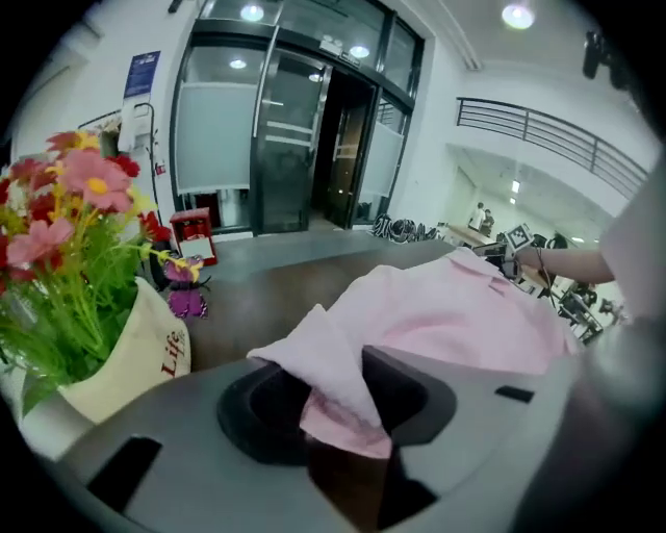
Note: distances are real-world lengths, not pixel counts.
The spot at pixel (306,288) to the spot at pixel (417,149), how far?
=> About 3.45m
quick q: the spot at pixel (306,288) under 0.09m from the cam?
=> No
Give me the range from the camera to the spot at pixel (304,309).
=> About 0.19m
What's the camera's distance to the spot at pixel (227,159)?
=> About 1.38m
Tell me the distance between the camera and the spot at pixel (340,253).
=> About 2.09m
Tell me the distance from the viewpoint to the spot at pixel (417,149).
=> About 2.32m
